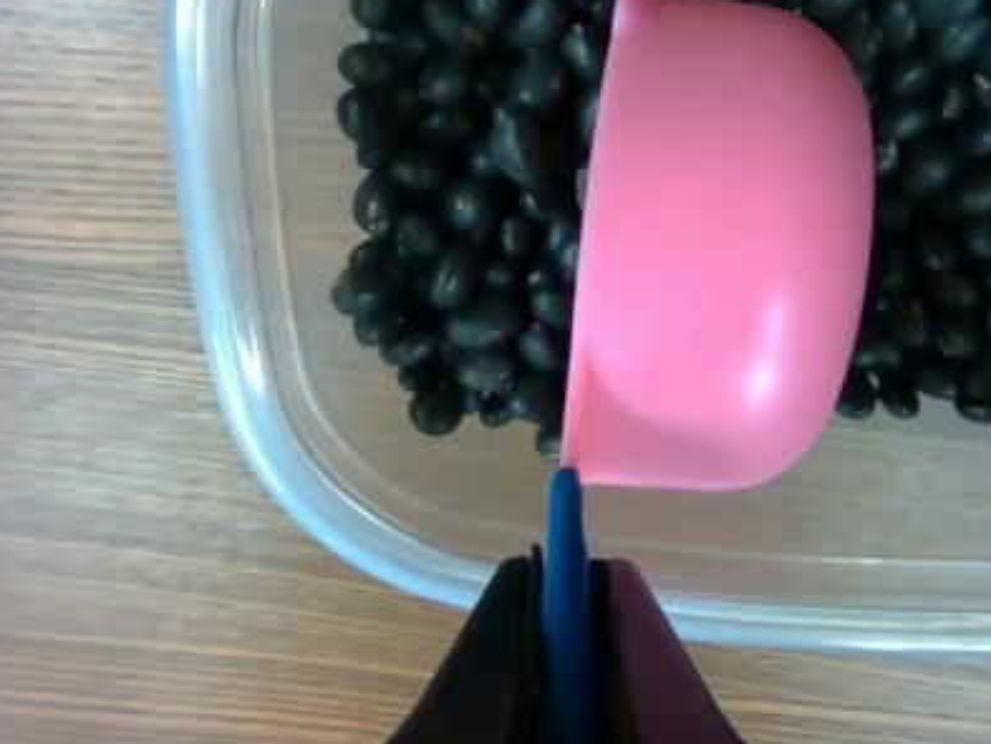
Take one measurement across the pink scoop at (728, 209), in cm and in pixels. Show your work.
Physical size ≈ 6.7 cm
Edges: (703, 488), (747, 6)
Size in pixels = √((747 - 703)² + (488 - 6)²) = 484 px
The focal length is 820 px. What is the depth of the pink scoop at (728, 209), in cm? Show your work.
Depth = focal length · physical size / size in pixels = 820 · 6.7 / 484 = 11.4 cm
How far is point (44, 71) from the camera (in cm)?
16.9
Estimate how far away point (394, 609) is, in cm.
22.2
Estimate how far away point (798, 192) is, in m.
0.105
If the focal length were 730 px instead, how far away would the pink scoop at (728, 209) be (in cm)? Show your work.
Depth = focal length · physical size / size in pixels = 730 · 6.7 / 484 = 10.1 cm
